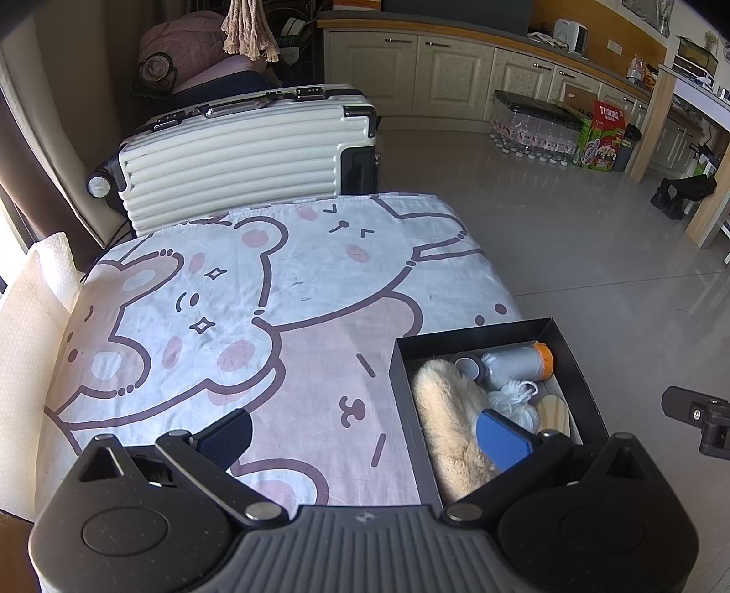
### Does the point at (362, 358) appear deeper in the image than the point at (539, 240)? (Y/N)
N.

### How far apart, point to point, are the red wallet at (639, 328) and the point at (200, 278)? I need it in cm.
No red wallet in view, so I can't say.

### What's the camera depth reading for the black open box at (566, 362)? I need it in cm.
31.9 cm.

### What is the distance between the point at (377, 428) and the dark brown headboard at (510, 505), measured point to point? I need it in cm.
I'd need a view that shows the dark brown headboard, and this one doesn't.

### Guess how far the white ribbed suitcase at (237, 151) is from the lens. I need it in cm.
41.5 cm.

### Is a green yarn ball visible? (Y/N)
N.

